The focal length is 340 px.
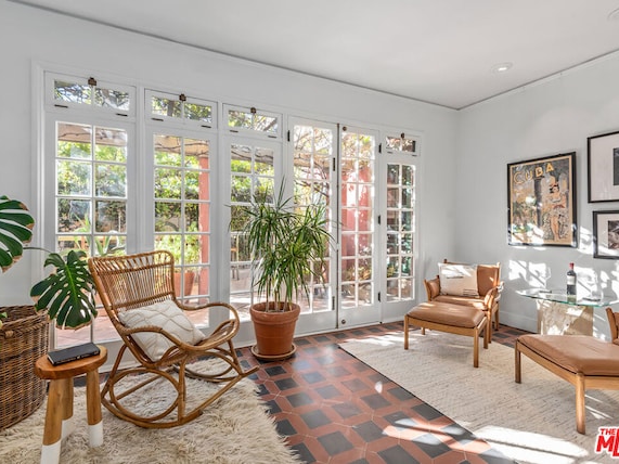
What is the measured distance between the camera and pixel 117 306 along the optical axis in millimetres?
2475

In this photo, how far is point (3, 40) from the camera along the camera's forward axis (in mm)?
2539

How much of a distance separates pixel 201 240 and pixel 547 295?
3346mm

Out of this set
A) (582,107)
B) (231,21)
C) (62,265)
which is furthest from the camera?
(582,107)

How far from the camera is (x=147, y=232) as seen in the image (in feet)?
10.0

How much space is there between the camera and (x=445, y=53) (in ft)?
11.2

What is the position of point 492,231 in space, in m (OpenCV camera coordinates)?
(2.40, -0.01, 4.55)

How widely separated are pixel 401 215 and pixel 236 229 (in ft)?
7.39

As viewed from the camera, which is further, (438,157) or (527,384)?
(438,157)

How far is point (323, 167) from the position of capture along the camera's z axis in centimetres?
398

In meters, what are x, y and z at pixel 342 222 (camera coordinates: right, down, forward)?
(0.38, -0.11, 4.08)

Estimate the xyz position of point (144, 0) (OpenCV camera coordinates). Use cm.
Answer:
(-125, -175, 255)

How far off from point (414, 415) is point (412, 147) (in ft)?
11.2

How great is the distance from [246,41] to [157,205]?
1.72 metres

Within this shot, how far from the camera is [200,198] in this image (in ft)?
10.9

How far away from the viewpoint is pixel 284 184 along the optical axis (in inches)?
146

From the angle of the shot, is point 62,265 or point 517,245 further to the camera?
point 517,245

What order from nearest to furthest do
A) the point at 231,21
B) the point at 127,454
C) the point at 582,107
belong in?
the point at 127,454
the point at 231,21
the point at 582,107

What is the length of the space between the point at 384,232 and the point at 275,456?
3.03 m

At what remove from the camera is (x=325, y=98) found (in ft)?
13.0

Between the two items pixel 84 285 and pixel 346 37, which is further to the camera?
pixel 346 37

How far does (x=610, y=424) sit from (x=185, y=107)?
4.05 meters

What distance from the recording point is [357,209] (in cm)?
421
